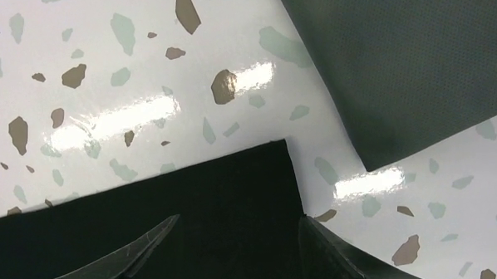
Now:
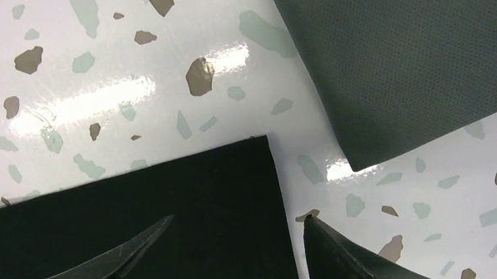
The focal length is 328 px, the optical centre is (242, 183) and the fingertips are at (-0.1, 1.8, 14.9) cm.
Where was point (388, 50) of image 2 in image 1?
[396, 57]
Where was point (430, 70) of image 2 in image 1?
[436, 74]
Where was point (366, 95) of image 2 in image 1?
[376, 99]
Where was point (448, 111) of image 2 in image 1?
[455, 112]
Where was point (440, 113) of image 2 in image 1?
[447, 114]
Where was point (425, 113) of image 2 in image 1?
[433, 114]
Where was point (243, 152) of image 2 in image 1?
[264, 155]
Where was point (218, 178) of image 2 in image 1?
[240, 180]
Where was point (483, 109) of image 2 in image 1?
[489, 109]
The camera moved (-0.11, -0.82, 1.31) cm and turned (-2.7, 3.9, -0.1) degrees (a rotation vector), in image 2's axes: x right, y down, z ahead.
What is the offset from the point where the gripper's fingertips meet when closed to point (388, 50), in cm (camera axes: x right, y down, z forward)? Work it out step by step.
Same point in image 1: (396, 57)
Lens distortion: small
Without the rotation = (396, 57) rotated by (2.7, -3.9, 0.1) degrees = (372, 43)
Shift in x = 372 - 388 = -16 px
Pixels from centre = 372 - 242 = 130 px
Depth = (focal length * move right - pixels from centre * move ahead) / shift = (328 * (-0.11) - 130 * 1.31) / (-16) = (-36.08 - 170.3) / (-16) = -206.38 / (-16) = 12.9 cm
Right of the camera = (x - centre x) * depth / focal length = (388 - 242) * 12.9 / 328 = 5.7 cm
Down from the camera = (y - centre y) * depth / focal length = (50 - 183) * 12.9 / 328 = -5.2 cm
From the fingertips = (right, down, depth) - fingertips = (5.7, -5.2, 12.9) - (-0.1, 1.8, 14.9) = (5.8, -7.0, -2.0) cm
Between the fingers? no
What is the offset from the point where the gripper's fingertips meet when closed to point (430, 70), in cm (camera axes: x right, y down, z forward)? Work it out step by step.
Same point in image 1: (436, 74)
Lens distortion: small
Without the rotation = (436, 74) rotated by (2.7, -3.9, 0.1) degrees = (410, 61)
Shift in x = 410 - 430 = -20 px
Pixels from centre = 410 - 242 = 168 px
Depth = (focal length * move right - pixels from centre * move ahead) / shift = (328 * (-0.11) - 168 * 1.31) / (-20) = (-36.08 - 220.08) / (-20) = -256.16 / (-20) = 12.8 cm
Right of the camera = (x - centre x) * depth / focal length = (430 - 242) * 12.8 / 328 = 7.3 cm
Down from the camera = (y - centre y) * depth / focal length = (70 - 183) * 12.8 / 328 = -4.4 cm
From the fingertips = (right, down, depth) - fingertips = (7.3, -4.4, 12.8) - (-0.1, 1.8, 14.9) = (7.4, -6.2, -2.1) cm
Between the fingers? no
